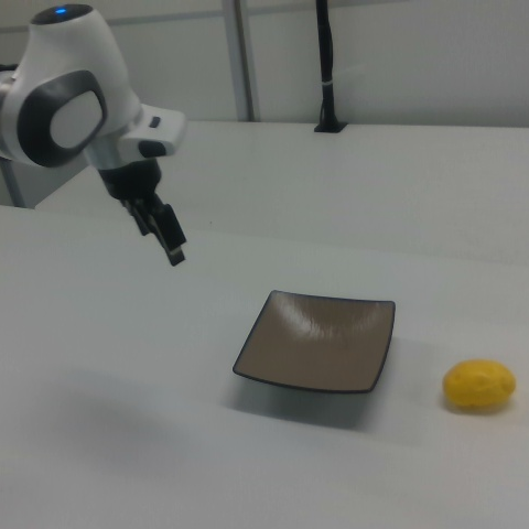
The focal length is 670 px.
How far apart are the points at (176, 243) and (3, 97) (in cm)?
28.2
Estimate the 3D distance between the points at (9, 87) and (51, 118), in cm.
6.0
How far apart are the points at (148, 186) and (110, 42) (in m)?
0.18
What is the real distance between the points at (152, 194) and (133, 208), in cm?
3.7
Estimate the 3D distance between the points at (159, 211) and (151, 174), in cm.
4.7
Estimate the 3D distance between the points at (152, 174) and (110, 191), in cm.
5.7
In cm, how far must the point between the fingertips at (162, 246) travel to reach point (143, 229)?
4.5
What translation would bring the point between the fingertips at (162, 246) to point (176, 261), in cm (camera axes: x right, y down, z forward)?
2.1, 2.2, -4.8
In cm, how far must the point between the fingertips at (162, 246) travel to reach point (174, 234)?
7.3
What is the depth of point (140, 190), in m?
0.83
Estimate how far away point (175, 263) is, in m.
0.90
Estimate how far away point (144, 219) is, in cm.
86.7
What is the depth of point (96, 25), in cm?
70.9
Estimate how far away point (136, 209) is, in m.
0.87
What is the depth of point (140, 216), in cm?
86.6
